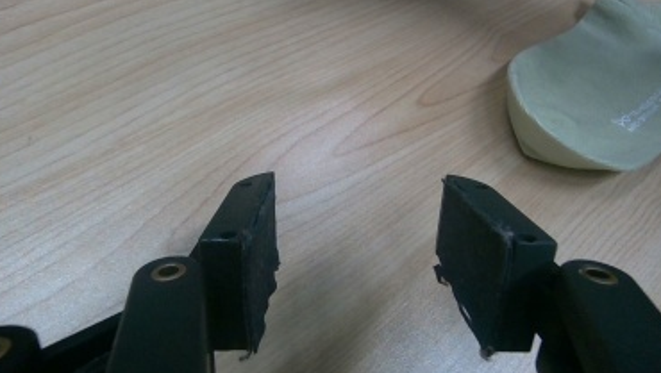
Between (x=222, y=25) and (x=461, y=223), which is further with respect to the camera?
(x=222, y=25)

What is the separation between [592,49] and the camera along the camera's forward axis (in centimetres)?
22.1

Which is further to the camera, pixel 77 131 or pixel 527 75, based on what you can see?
pixel 527 75

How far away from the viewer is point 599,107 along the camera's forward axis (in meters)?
0.191

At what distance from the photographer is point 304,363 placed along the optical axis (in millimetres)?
107

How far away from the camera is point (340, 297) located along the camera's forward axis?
0.119 m

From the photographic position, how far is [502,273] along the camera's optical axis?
0.241 feet

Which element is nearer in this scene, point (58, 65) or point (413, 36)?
point (58, 65)

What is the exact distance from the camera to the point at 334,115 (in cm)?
15.9

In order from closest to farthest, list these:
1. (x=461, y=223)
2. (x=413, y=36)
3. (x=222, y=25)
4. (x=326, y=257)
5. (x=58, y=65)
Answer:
(x=461, y=223)
(x=326, y=257)
(x=58, y=65)
(x=222, y=25)
(x=413, y=36)

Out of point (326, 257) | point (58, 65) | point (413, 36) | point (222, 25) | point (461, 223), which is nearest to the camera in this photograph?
point (461, 223)

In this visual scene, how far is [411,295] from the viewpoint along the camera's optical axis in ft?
0.406

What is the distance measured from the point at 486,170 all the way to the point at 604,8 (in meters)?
0.157

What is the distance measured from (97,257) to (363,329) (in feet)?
0.268

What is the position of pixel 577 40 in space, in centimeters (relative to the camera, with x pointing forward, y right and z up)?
(22.2, 14.0, 8.3)

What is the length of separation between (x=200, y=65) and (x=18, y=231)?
89 mm

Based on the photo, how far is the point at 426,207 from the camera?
0.469 ft

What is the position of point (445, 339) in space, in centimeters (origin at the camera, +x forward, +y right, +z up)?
(11.8, 3.5, -4.7)

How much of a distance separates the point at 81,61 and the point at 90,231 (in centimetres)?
7.5

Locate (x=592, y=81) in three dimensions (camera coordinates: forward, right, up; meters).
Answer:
(0.203, 0.136, 0.055)

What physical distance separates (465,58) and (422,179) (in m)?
0.083

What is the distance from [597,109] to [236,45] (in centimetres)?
17.4

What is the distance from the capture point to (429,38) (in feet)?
0.652
